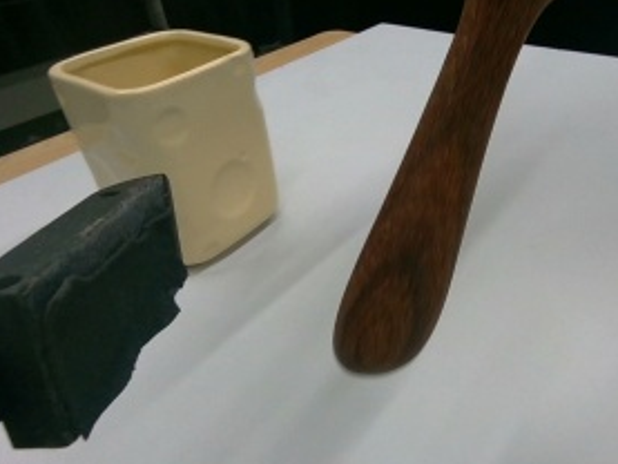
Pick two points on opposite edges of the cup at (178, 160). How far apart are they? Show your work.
Real size ≈ 13.6 cm
Edge pixels: (142, 35), (208, 260)
Size in the image = √((208 - 142)² + (260 - 35)²) = 234 px
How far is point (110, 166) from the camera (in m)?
0.250
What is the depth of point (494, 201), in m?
0.326
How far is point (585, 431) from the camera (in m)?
0.193
